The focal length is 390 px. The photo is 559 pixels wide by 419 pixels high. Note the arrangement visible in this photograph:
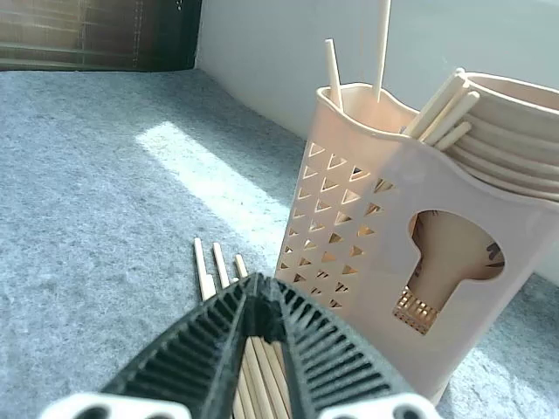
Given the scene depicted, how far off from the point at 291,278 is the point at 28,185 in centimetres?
25.0

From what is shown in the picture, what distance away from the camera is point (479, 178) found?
18.3 cm

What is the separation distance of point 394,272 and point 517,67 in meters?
0.307

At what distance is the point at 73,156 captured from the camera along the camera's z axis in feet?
1.332

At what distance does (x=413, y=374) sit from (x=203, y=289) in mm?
153

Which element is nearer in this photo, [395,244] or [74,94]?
[395,244]

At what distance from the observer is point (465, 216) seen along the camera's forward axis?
0.627 feet

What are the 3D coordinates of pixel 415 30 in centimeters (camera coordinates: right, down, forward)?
(14.8, -21.2, 46.7)

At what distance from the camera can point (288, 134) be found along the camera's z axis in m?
0.606

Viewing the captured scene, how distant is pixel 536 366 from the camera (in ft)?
1.022

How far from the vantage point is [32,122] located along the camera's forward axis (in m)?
0.446

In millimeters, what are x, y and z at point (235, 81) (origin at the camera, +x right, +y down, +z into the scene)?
(-97, -227, 696)

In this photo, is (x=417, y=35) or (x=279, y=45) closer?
(x=417, y=35)

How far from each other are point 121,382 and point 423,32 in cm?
49.0

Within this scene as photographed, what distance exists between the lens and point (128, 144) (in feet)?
1.498

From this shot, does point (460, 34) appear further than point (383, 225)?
Yes

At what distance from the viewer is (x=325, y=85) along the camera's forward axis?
0.565 metres
